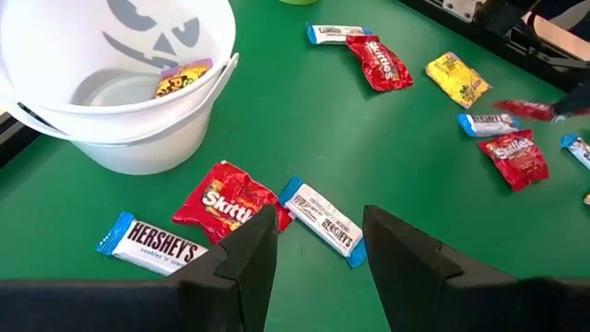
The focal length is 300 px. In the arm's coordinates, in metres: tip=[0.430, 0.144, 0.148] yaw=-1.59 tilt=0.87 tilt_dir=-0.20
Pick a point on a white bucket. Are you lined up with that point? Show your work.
White bucket: pixel (87, 54)
Spot straight below the gripper: (270, 281)
Offset right in the image ≈ -0.170 m
Offset up in the image ≈ 0.168 m
Image right, in the arm's axes = (cos(yaw), sin(yaw)) = (cos(-1.59), sin(-1.59)) = (-0.019, -1.000)
Image up, in the arm's axes = (-sin(yaw), cos(yaw)) = (1.000, -0.019)
Move = offset right × image right + offset up × image up = -0.170 × (-0.019, -1.000) + 0.168 × (1.000, -0.019) = (0.171, 0.167) m
Goal = tip + move = (0.430, 0.144) + (0.171, 0.167) = (0.601, 0.311) m
Length of the move = √(0.171² + 0.167²) = 0.239 m
Lined up (within 0.02 m)? 0.239 ≥ 0.02, so no
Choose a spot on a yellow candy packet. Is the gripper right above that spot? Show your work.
Yellow candy packet: pixel (457, 78)
Spot straight below the gripper: (270, 281)
Offset right in the image ≈ 0.242 m
Offset up in the image ≈ 0.265 m
Image right, in the arm's axes = (cos(yaw), sin(yaw)) = (cos(-1.59), sin(-1.59)) = (-0.019, -1.000)
Image up, in the arm's axes = (-sin(yaw), cos(yaw)) = (1.000, -0.019)
Move = offset right × image right + offset up × image up = 0.242 × (-0.019, -1.000) + 0.265 × (1.000, -0.019) = (0.260, -0.247) m
Goal = tip + move = (0.430, 0.144) + (0.260, -0.247) = (0.690, -0.103) m
Length of the move = √(0.260² + (-0.247)²) = 0.359 m
Lined up (within 0.02 m)? 0.359 ≥ 0.02, so no
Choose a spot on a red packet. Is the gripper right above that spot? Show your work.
Red packet: pixel (388, 77)
Spot straight below the gripper: (270, 281)
Offset right in the image ≈ 0.134 m
Offset up in the image ≈ 0.241 m
Image right, in the arm's axes = (cos(yaw), sin(yaw)) = (cos(-1.59), sin(-1.59)) = (-0.019, -1.000)
Image up, in the arm's axes = (-sin(yaw), cos(yaw)) = (1.000, -0.019)
Move = offset right × image right + offset up × image up = 0.134 × (-0.019, -1.000) + 0.241 × (1.000, -0.019) = (0.238, -0.139) m
Goal = tip + move = (0.430, 0.144) + (0.238, -0.139) = (0.668, 0.005) m
Length of the move = √(0.238² + (-0.139)²) = 0.276 m
Lined up (within 0.02 m)? 0.276 ≥ 0.02, so no
